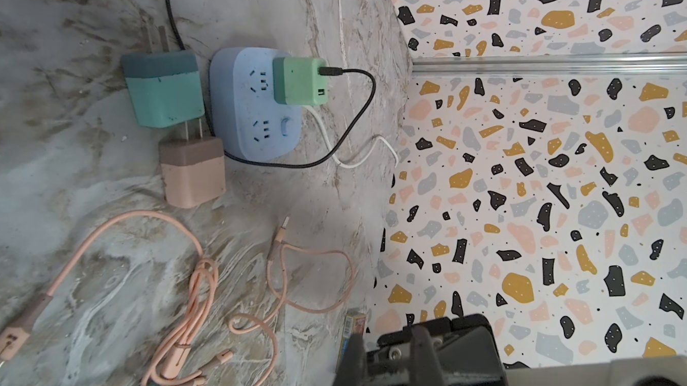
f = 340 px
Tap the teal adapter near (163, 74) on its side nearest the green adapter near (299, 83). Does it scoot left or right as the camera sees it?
left
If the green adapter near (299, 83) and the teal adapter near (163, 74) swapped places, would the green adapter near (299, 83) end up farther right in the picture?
no
